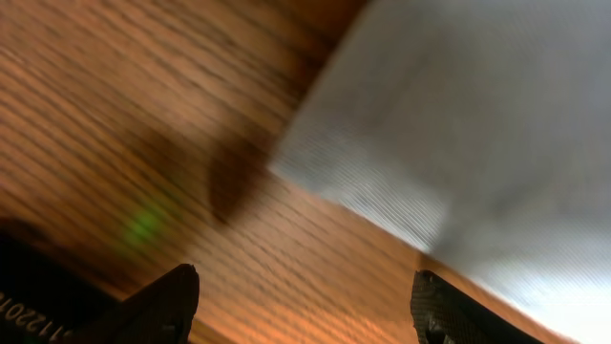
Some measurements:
* **claw alignment to the grey garment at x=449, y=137:** Right 0.036 m, up 0.046 m.
